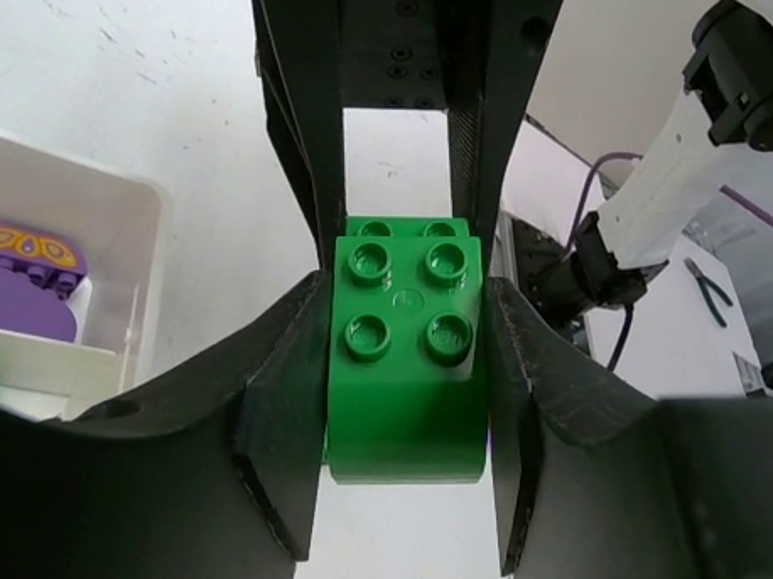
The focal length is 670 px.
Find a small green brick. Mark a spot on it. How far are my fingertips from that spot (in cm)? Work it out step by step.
Where the fingertips would meet: at (408, 290), depth ~ 14.9 cm
Small green brick: at (405, 362), depth ~ 13.2 cm
Ahead = object depth - fingertip depth = 13.2 - 14.9 = -1.7 cm
Right of the fingertips ~ 0.0 cm
Down from the fingertips ~ 1.2 cm
Distance = sqrt(ahead**2 + right**2 + down**2) = sqrt((-1.7)**2 + 0.0**2 + 1.2**2) = 2.1 cm
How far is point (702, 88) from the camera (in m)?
0.463
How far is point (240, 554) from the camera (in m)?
0.077
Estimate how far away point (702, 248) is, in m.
1.150
